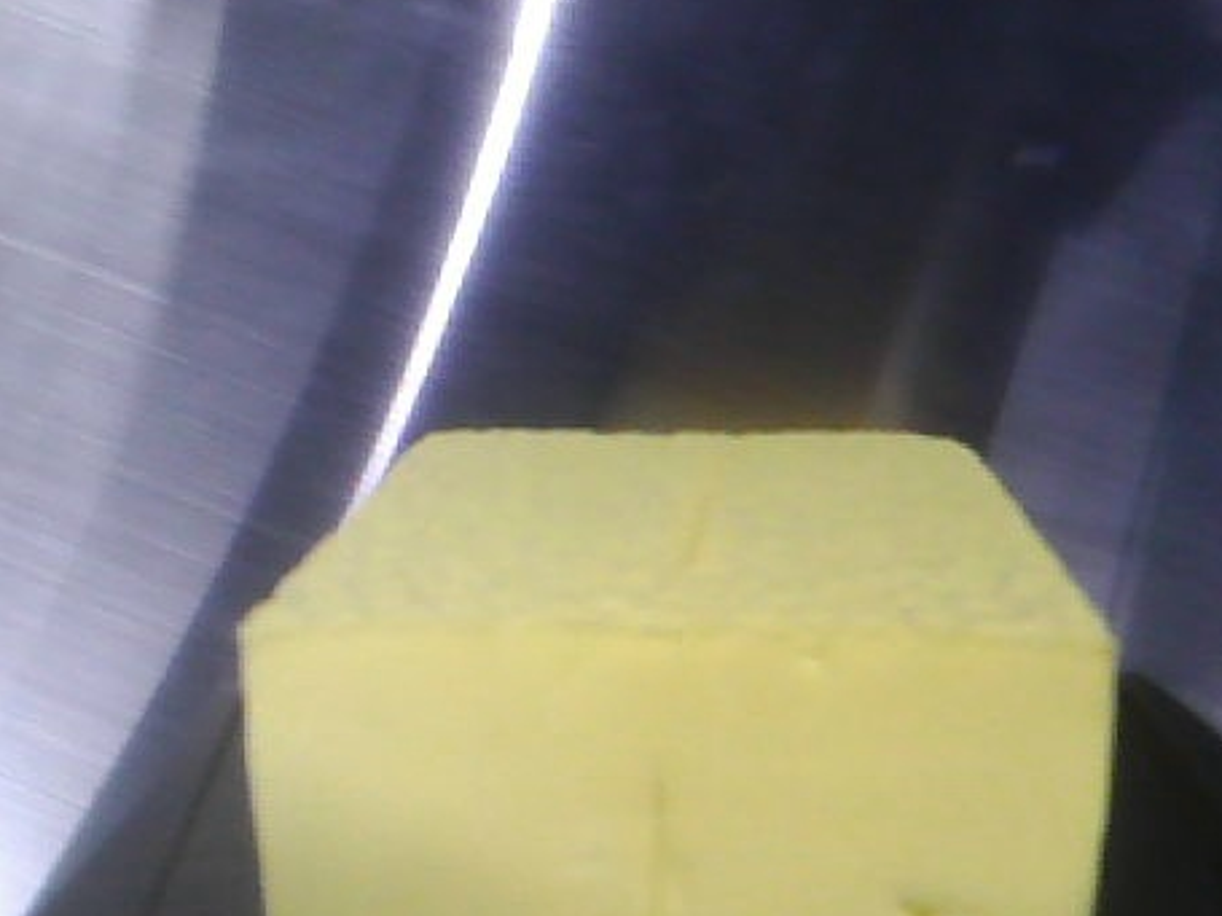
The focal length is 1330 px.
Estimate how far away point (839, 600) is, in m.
0.08
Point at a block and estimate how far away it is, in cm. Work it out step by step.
Position in the image: (683, 750)
Edges: (245, 764), (1113, 764)
Span in the image = 1113 - 245 = 868 px
Real span ≈ 4.9 cm
Distance = focal length * real span / span in the image = 1330 * 4.9 / 868 = 7.5 cm
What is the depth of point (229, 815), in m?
0.09
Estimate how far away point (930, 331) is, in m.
0.17
